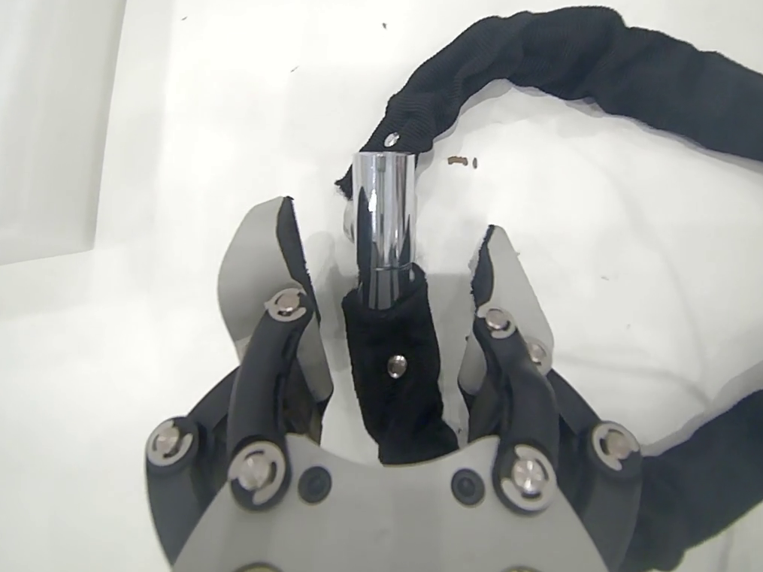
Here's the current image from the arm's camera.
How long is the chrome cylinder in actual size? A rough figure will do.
It measures roughly 48 mm.
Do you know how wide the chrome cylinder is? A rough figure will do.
Around 19 mm, I'd say.
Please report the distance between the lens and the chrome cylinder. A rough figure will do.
Close to 109 mm.
